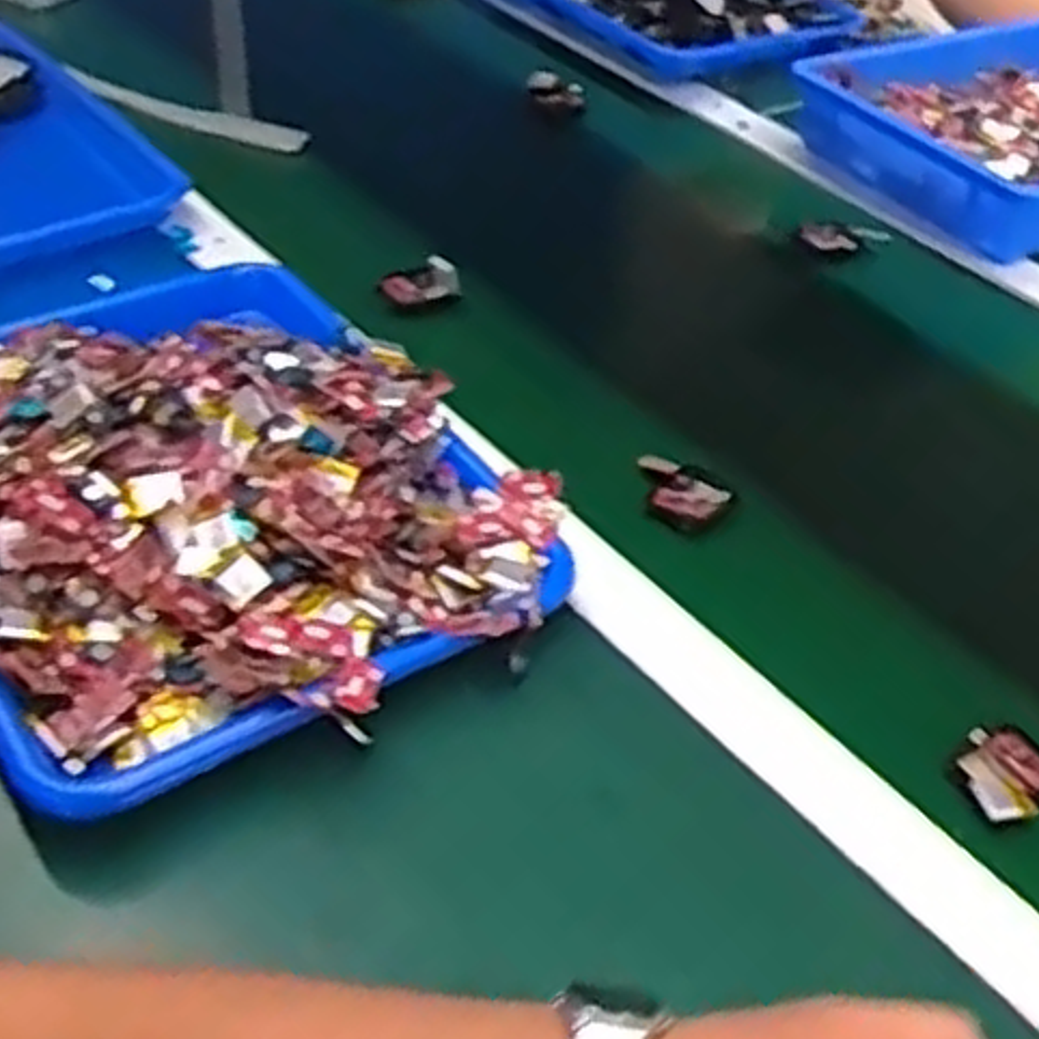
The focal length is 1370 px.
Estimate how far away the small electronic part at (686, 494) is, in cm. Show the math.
Opposite edges: (636, 461), (727, 513)
Real span ≈ 5.6 cm
Span in the image = √((727 - 636)² + (513 - 461)²) = 105 px
Depth = focal length × real span / span in the image = 1370 × 5.6 / 105 = 73.1 cm
